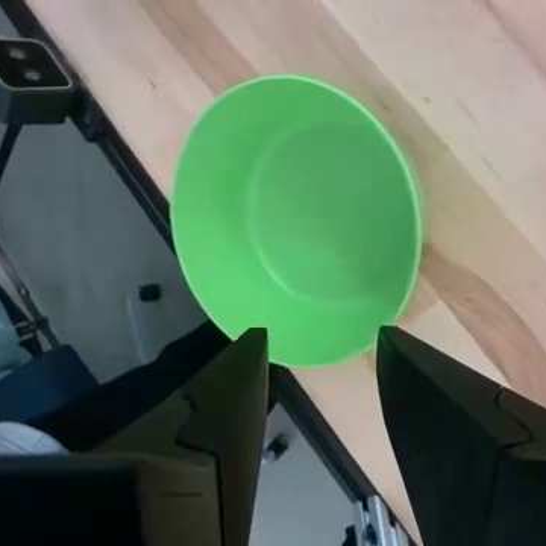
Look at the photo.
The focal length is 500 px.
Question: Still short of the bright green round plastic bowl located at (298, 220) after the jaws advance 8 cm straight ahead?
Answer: yes

